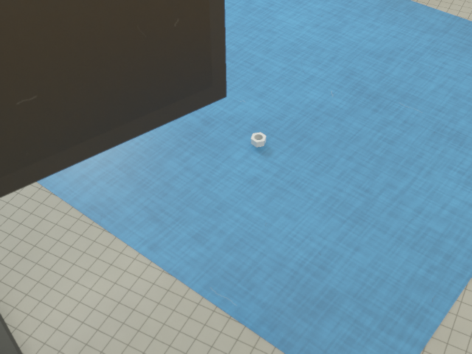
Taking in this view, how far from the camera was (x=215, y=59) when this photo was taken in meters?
0.312

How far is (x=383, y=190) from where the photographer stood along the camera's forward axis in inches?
16.63

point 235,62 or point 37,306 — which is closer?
point 37,306

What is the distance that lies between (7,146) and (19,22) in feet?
0.181

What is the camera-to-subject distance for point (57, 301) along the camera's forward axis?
36.2 centimetres

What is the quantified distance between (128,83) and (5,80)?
5.7 centimetres

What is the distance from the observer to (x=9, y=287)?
14.50 inches

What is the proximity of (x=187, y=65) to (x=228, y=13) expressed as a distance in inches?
11.91

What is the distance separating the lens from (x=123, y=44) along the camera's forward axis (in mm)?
273

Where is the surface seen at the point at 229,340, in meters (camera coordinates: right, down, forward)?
(-0.003, 0.088, 0.343)

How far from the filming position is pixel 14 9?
235 mm

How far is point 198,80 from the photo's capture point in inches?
12.30

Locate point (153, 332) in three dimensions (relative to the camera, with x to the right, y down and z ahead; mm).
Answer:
(-45, 84, 347)

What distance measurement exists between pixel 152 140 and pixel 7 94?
8.27 inches

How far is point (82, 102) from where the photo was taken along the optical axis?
0.278 m

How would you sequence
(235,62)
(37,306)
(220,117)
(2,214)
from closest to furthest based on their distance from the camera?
1. (37,306)
2. (2,214)
3. (220,117)
4. (235,62)

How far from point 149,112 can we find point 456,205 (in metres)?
0.218

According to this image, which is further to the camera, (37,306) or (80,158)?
(37,306)

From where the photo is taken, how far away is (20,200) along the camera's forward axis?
16.49 inches

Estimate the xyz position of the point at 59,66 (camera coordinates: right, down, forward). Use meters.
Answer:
(-0.072, -0.045, 0.260)

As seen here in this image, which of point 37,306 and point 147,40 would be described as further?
point 37,306

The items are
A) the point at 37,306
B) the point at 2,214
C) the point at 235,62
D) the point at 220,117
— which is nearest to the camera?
the point at 37,306

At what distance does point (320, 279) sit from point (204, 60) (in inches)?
5.77
